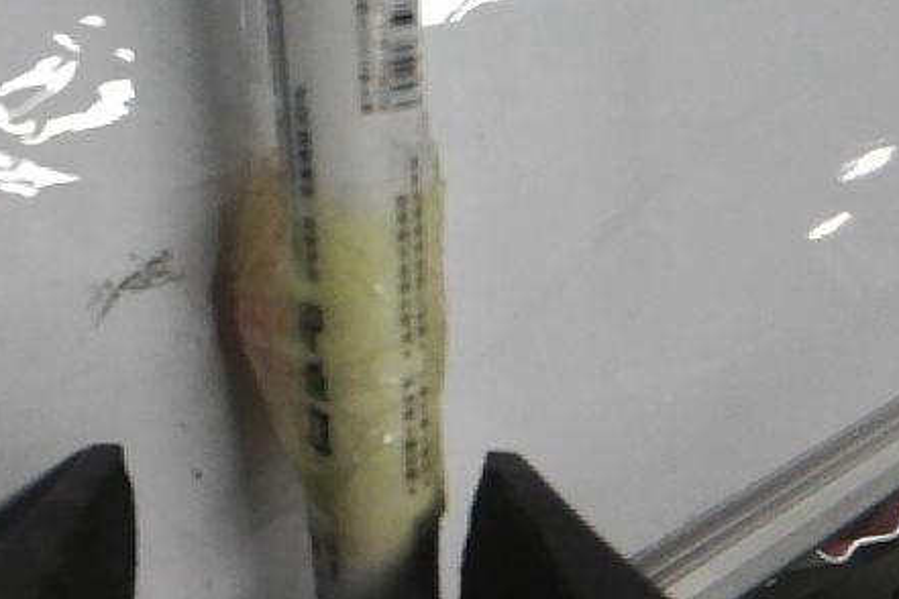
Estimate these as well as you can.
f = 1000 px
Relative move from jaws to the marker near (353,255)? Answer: 0.005 m to the right, 0.034 m up, 0.003 m back
